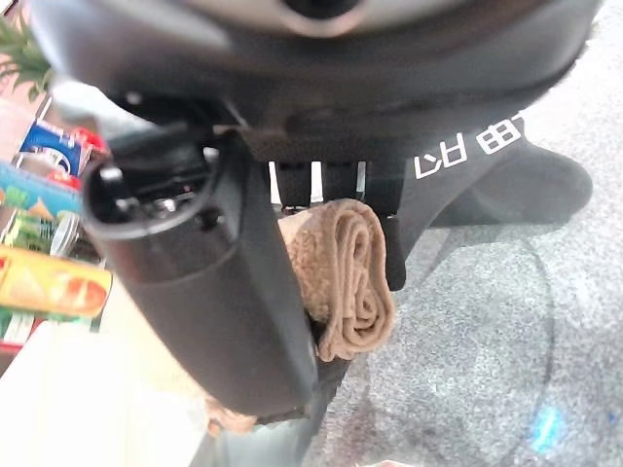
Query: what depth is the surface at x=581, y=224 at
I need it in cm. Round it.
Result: Approx. 38 cm
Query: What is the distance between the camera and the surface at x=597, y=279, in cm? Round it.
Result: Approx. 35 cm
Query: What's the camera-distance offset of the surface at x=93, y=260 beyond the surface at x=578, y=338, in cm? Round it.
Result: Approx. 6 cm
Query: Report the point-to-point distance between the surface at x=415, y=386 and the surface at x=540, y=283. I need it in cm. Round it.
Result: Approx. 23 cm
